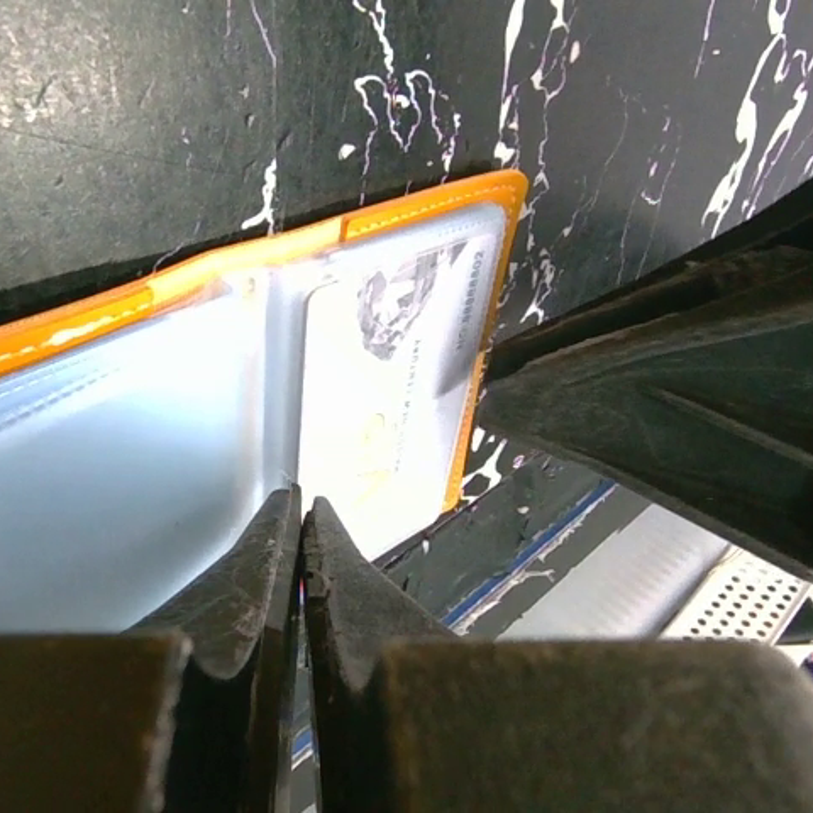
Measured from the fingertips, the white credit card at column 395, row 312 is 5cm away.
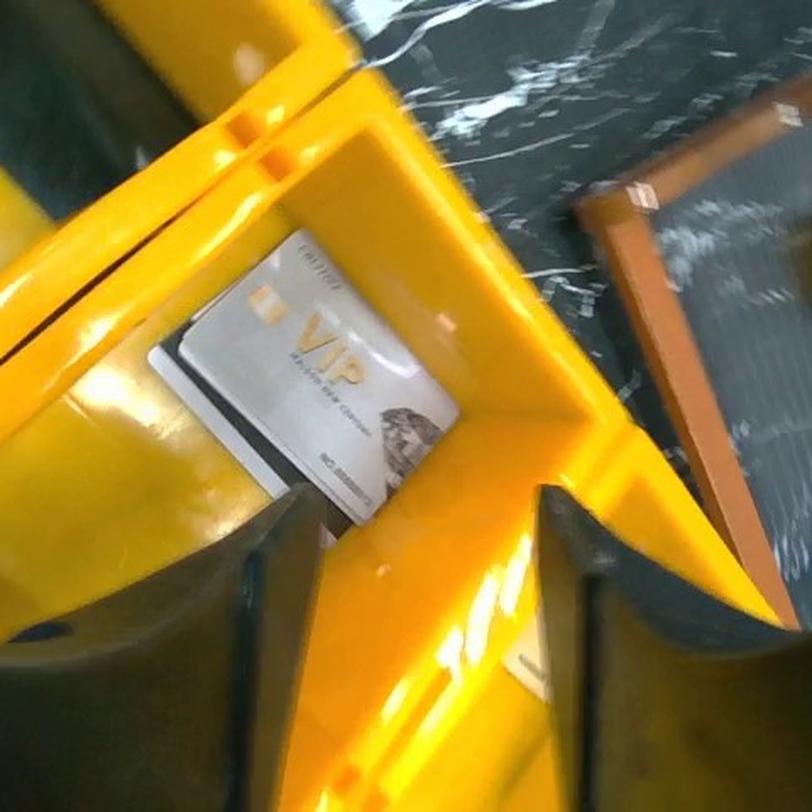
Measured from the fingertips, the white credit card at column 332, row 405 is 10cm away.
